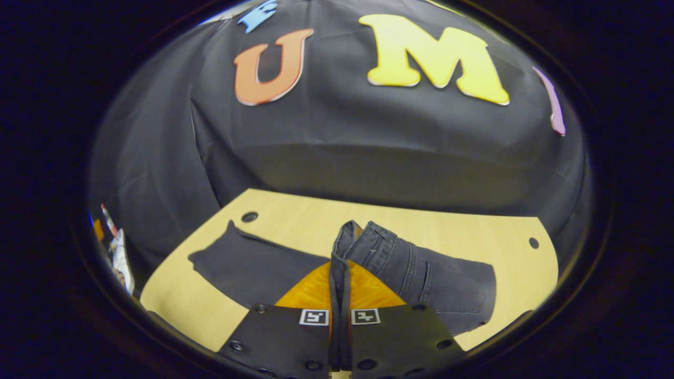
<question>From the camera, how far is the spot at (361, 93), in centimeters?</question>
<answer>30.7 cm</answer>
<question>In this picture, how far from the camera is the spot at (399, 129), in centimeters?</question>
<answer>32.8 cm</answer>
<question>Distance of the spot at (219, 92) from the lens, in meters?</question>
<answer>0.337 m</answer>
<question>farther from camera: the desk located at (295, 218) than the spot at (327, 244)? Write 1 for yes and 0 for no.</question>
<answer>1</answer>
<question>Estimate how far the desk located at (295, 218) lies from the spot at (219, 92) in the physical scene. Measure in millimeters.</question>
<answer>518 mm</answer>
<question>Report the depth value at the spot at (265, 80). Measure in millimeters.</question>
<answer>329 mm</answer>
